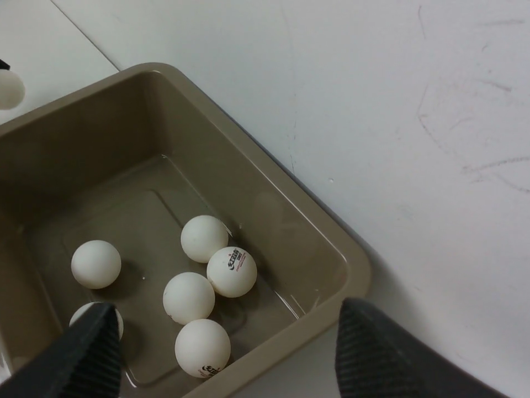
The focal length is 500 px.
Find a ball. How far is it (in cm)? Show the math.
Pixel: (203, 347)
Endpoints: (175, 348), (230, 348)
Size in pixels = 230 − 175 = 55 px
Real size ≈ 3.8 cm
Distance from the camera = focal length × real size ÷ size in pixels = 500 × 3.8 ÷ 55 = 34.5 cm
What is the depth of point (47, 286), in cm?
43.0
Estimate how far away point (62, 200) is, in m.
0.486
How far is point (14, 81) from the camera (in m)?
0.492
